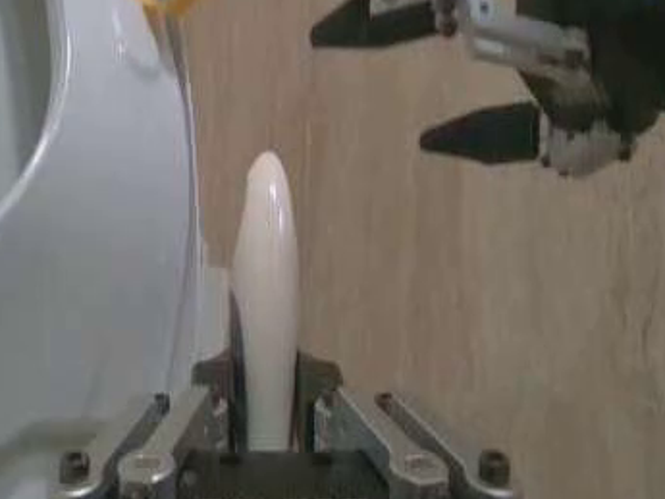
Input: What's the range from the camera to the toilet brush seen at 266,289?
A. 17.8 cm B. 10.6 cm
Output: A
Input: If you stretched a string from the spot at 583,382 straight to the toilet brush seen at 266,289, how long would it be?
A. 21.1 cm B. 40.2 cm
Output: B
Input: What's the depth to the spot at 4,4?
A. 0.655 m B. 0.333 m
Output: B
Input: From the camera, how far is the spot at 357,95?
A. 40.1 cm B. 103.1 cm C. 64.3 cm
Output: C
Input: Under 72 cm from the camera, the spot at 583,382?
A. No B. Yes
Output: B
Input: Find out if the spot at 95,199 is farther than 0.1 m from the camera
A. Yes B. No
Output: A
